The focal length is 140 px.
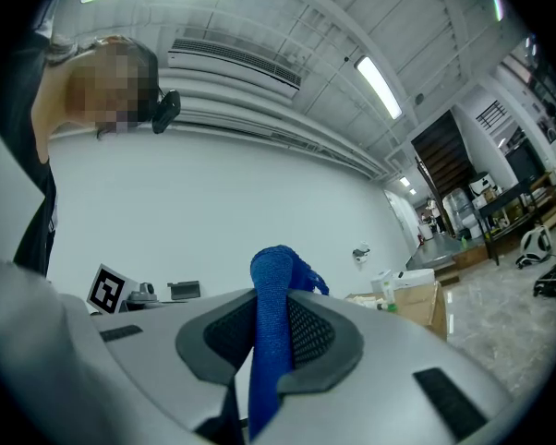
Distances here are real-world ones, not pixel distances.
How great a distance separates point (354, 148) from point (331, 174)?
0.59 m

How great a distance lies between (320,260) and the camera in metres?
1.27

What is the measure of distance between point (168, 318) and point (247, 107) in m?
1.74

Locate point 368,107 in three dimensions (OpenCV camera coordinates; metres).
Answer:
(1.426, -1.801, 1.601)

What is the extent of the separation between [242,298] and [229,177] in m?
1.29

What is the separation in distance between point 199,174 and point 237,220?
1.761 feet

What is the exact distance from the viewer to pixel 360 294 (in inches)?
47.71

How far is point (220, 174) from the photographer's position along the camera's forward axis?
3.852ft

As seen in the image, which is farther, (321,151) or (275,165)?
(321,151)

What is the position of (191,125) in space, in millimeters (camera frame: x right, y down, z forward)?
(-918, -1046, 1163)

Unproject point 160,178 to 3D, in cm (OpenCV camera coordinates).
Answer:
(-94.6, -35.4, 89.2)

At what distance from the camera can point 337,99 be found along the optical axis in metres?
1.47

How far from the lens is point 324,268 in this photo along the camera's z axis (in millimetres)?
1252

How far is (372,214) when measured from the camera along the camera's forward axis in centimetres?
236.1

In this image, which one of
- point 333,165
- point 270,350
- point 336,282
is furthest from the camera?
point 333,165

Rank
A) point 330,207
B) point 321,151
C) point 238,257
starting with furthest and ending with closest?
point 321,151, point 330,207, point 238,257

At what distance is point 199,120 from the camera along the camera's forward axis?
1.17 m

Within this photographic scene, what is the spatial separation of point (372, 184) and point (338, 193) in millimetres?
2105

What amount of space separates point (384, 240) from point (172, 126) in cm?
348.3

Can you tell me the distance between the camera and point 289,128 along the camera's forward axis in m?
1.47

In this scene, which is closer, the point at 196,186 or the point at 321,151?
the point at 196,186

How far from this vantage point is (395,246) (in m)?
2.41

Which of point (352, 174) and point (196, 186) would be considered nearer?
point (196, 186)
